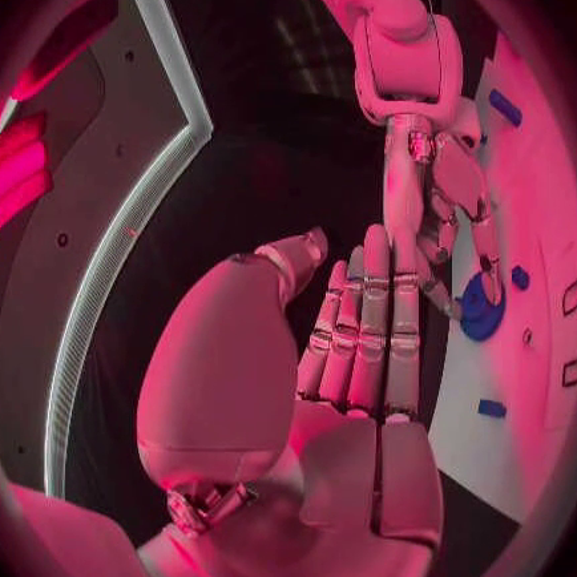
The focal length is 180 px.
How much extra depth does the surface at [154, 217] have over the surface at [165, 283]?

15.6 centimeters

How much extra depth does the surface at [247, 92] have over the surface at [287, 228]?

23.6 centimeters

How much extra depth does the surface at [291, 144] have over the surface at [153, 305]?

32.3 centimeters

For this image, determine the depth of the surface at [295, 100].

104.1 centimeters

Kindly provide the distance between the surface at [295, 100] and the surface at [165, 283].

128.9 centimeters

